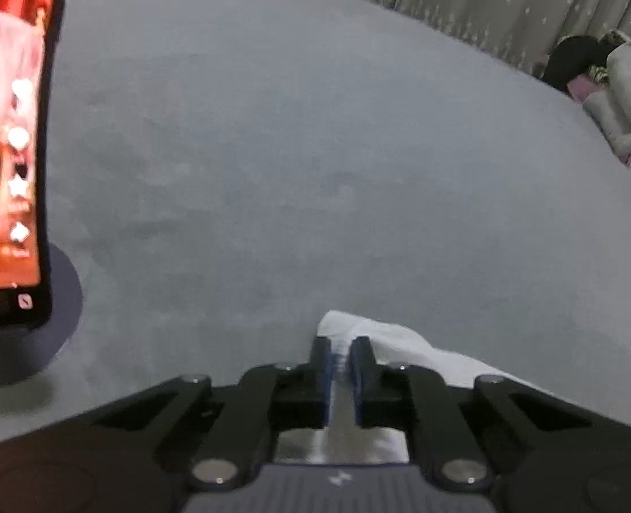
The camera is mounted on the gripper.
- pixel (63,292) depth value (meters): 0.165
- depth to pixel (288,274) (meters): 0.217
- proximity winner pixel (210,239) vs pixel (466,19): pixel (210,239)
- deeper object, pixel (589,132) vs pixel (534,429): pixel (589,132)
